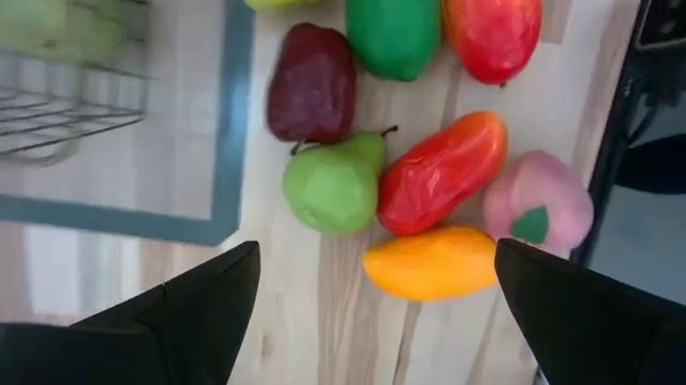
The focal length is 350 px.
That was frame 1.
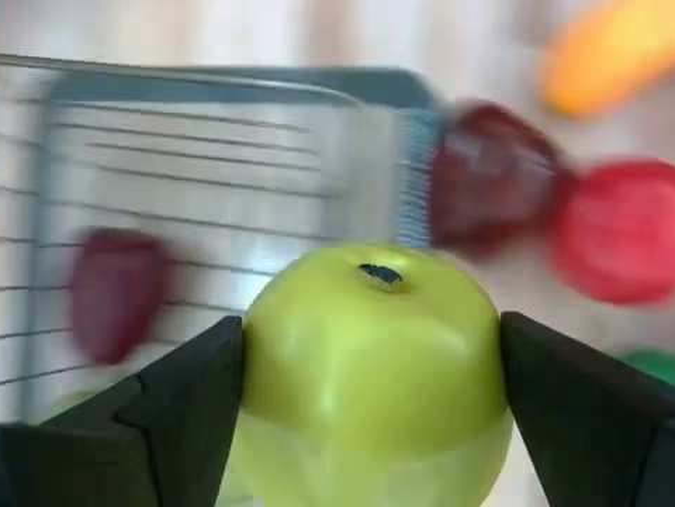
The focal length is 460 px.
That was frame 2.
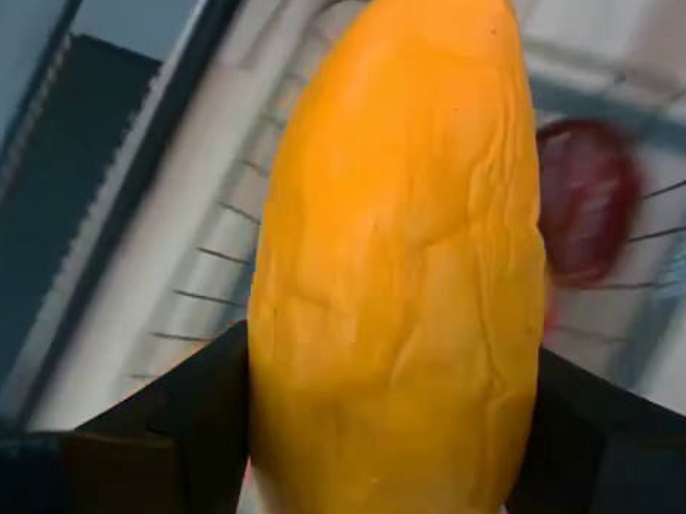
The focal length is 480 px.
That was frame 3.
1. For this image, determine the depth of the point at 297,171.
Its depth is about 7.6 cm.
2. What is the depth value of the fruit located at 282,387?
7.5 cm, roughly.
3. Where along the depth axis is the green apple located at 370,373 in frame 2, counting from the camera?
I'd say 8.8 cm.
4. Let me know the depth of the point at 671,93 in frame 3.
33.4 cm from the camera.
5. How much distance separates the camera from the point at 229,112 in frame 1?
It's 28.4 cm away.
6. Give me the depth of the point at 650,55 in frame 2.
About 25.5 cm.
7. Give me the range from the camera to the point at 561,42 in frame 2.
Somewhere near 29.5 cm.
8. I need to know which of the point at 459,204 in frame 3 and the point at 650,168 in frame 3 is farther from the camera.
The point at 650,168 in frame 3 is further away.
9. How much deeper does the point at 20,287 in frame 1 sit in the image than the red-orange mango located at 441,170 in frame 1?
I'd say 7.8 cm.
